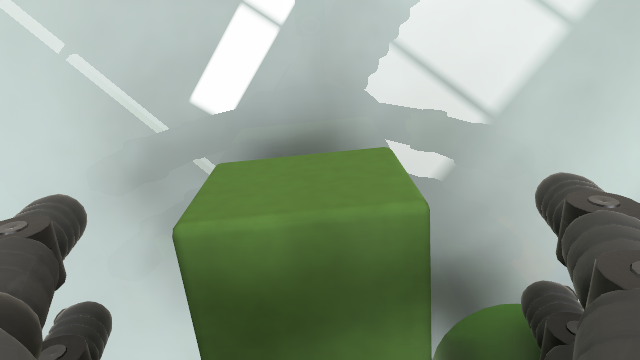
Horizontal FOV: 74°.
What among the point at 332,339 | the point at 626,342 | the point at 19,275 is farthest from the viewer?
the point at 332,339

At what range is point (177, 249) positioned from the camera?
0.313 ft

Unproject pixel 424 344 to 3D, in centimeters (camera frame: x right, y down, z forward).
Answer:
(2.6, 4.0, 10.5)

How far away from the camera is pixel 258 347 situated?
10.4cm

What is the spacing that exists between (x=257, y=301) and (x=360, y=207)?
0.108 ft

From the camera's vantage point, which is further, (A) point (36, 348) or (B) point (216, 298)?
(B) point (216, 298)

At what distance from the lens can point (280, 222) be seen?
0.094 metres

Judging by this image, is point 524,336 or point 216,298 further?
point 524,336

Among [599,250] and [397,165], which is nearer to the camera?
[599,250]

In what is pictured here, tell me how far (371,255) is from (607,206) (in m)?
0.056

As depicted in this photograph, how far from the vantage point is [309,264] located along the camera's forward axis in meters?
0.097

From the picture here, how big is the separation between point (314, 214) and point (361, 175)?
0.96 inches

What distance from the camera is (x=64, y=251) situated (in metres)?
0.111

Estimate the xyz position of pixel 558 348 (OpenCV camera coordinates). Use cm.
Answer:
(6.2, 4.4, 11.1)

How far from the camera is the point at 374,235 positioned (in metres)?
0.095

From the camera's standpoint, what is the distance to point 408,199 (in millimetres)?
95

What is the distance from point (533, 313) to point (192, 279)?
101 mm

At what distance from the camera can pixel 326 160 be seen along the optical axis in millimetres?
129

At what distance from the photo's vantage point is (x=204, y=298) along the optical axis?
99 mm

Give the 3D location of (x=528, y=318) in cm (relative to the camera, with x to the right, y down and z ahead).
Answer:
(6.4, 4.3, 13.2)

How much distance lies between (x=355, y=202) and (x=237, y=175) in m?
0.042

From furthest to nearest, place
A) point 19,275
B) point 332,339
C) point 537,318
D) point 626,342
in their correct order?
point 537,318
point 332,339
point 19,275
point 626,342

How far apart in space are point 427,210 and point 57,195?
0.337ft
